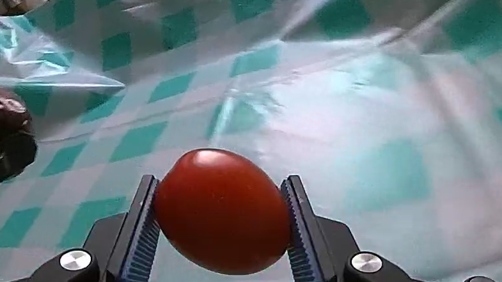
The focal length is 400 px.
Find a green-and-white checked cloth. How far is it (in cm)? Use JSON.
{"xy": [482, 51], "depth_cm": 25.8}
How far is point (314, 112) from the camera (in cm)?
30.9
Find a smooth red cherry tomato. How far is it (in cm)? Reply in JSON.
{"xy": [219, 210], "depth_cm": 10.1}
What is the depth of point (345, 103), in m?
0.299
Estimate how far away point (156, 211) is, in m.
0.109
